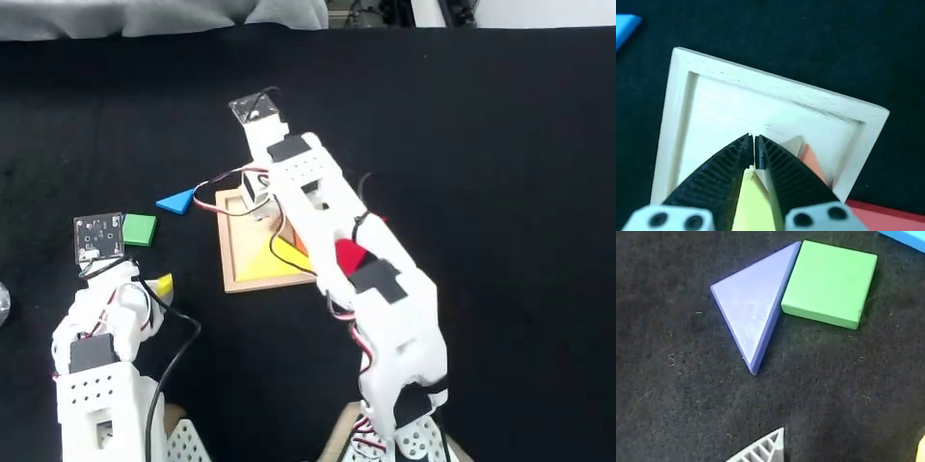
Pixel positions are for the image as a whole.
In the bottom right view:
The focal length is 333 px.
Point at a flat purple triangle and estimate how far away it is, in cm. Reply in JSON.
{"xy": [749, 303], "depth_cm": 15.8}
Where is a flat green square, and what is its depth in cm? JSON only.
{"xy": [830, 283], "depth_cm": 15.4}
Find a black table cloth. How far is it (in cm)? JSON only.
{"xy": [665, 435], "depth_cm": 15.6}
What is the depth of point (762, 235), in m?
0.169
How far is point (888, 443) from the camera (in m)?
0.148
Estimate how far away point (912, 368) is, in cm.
15.3
